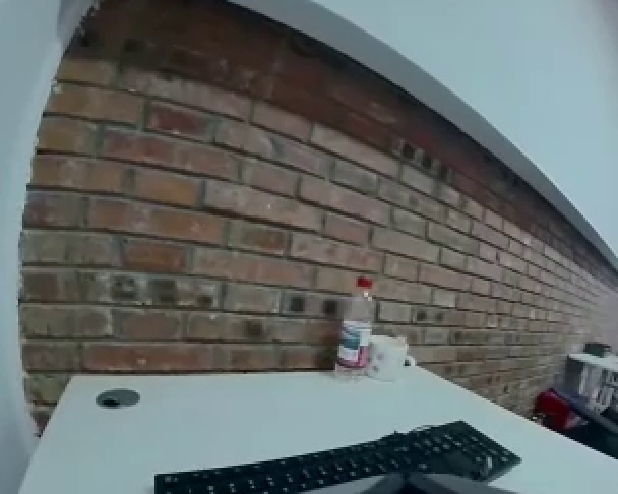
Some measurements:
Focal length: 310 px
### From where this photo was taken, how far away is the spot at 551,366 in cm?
roughly 122.1 cm

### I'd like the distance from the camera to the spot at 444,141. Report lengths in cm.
roughly 80.0 cm

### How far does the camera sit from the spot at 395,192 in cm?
roughly 74.0 cm

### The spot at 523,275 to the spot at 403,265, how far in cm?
roughly 64.2 cm

